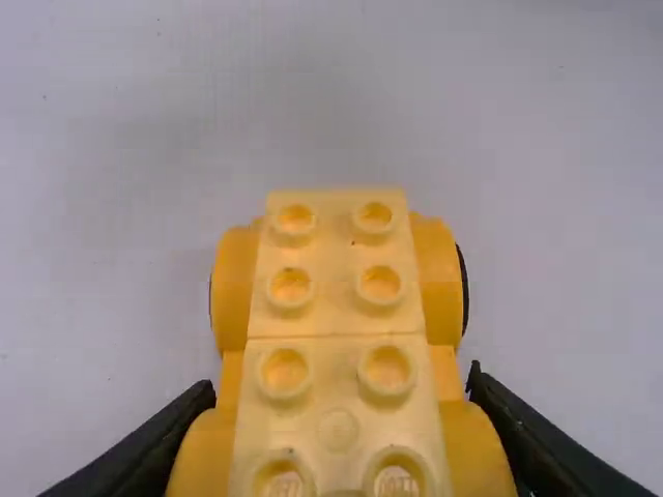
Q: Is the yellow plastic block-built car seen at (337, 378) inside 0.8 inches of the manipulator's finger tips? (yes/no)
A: no
